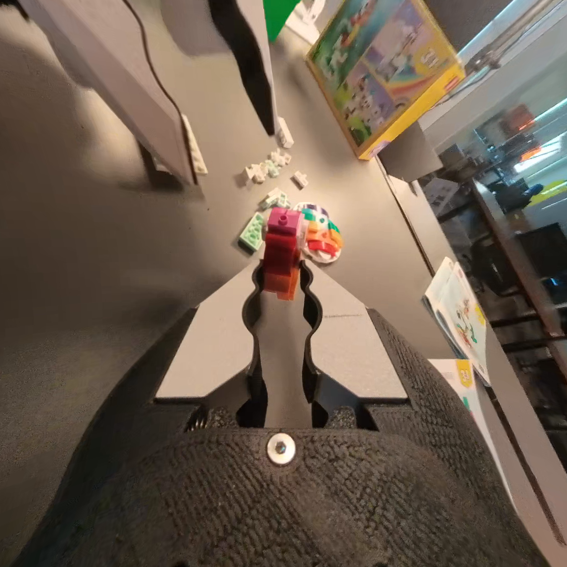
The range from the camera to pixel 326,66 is 37 cm.
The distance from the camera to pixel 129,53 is 7 cm.
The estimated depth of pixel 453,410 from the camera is 6 cm.
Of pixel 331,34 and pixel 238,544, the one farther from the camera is pixel 331,34.
